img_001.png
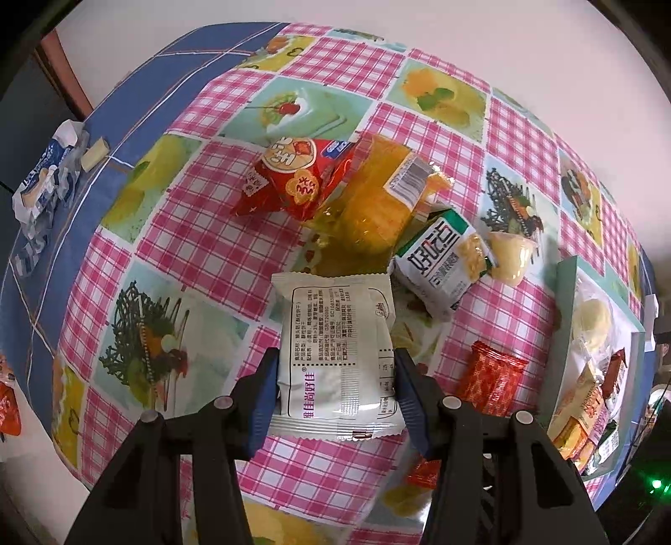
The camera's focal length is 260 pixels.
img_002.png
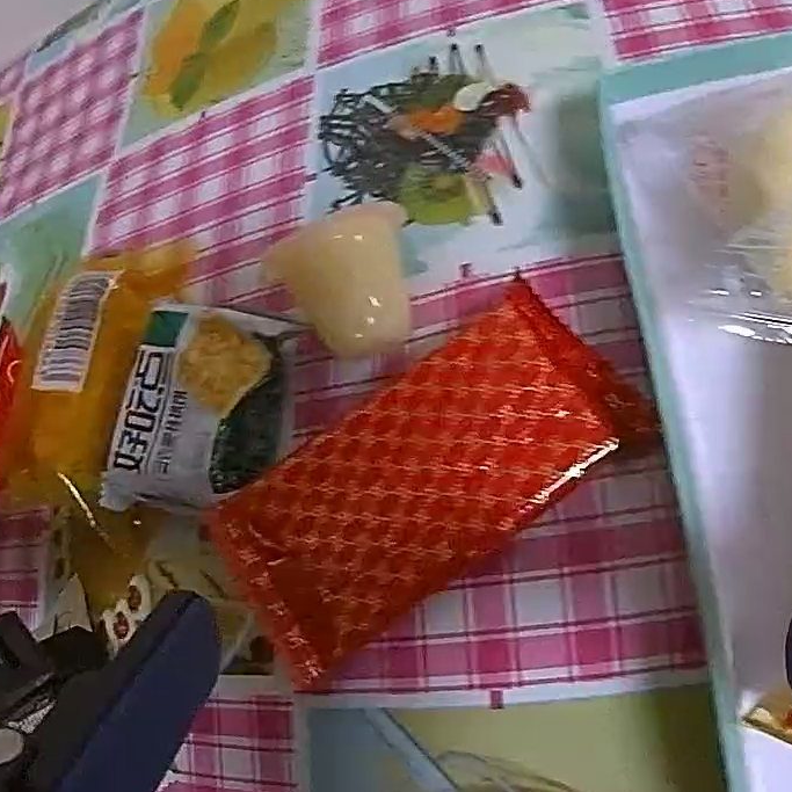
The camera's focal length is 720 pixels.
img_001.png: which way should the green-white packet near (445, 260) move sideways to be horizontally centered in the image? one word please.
left

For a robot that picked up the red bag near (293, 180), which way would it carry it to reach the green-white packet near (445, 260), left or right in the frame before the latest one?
right

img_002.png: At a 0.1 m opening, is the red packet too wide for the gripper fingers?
no

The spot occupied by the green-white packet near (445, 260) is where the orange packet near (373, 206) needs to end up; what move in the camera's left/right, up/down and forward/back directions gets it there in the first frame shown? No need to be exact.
right by 0.05 m, down by 0.03 m, forward by 0.01 m

